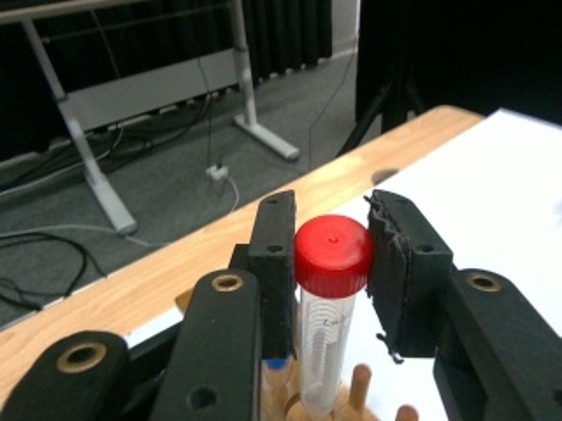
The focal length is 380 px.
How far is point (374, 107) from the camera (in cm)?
154.0
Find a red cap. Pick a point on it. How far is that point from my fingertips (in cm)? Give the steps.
Where the fingertips would meet: at (331, 233), depth ≈ 11.2 cm
Red cap: at (334, 249), depth ≈ 8.8 cm
Ahead = object depth − fingertip depth = 8.8 − 11.2 = -2.4 cm
Right of the fingertips ≈ -0.2 cm
Down from the fingertips ≈ 0.2 cm
Straight-line distance = √(ahead² + right² + down²) = √((-2.4)² + (-0.2)² + 0.2²) = 2.4 cm
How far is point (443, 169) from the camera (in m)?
0.476
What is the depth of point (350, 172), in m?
0.514
